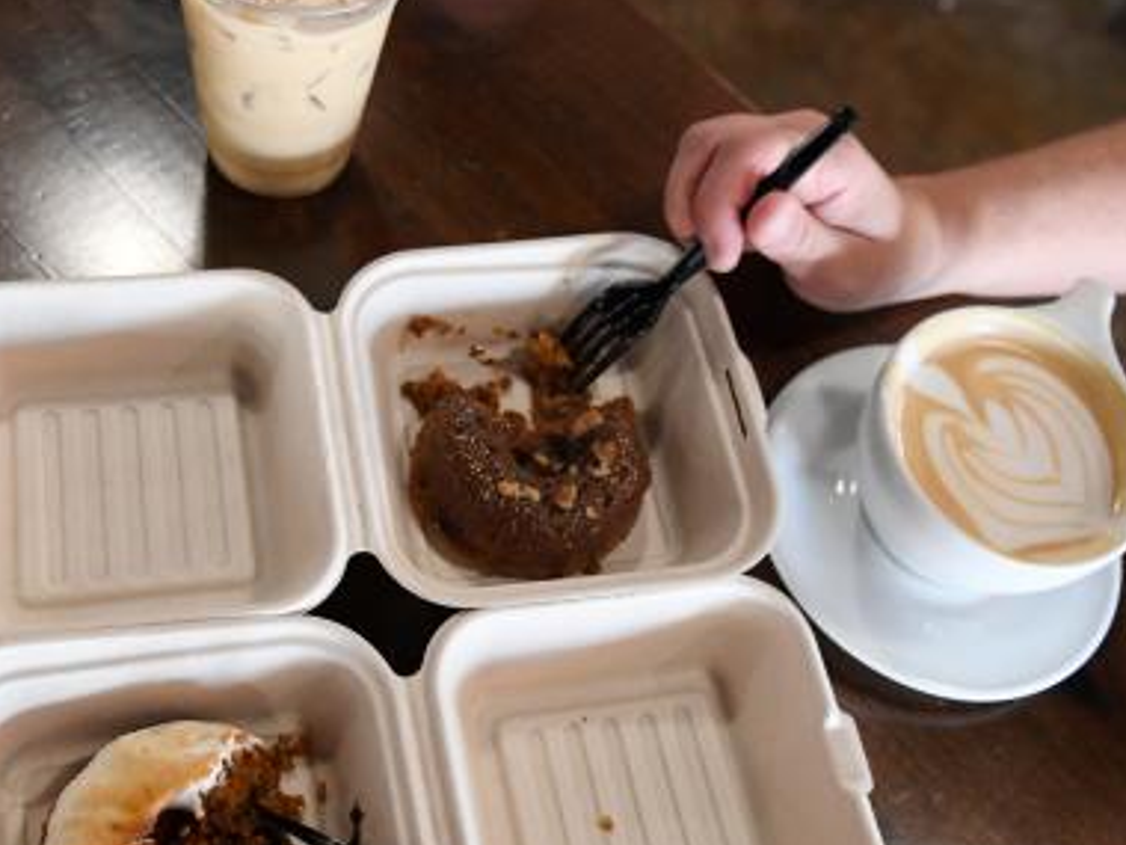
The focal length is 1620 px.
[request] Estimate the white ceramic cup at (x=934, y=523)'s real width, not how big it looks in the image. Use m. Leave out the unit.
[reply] 0.104
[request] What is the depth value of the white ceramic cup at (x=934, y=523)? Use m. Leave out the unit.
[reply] 0.538
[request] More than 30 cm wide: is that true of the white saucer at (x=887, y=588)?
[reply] no
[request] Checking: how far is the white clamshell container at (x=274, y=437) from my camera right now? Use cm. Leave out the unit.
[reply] 58.3
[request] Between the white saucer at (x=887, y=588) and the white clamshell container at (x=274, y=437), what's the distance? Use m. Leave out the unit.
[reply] 0.225
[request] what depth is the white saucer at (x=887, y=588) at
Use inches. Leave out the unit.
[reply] 22.7
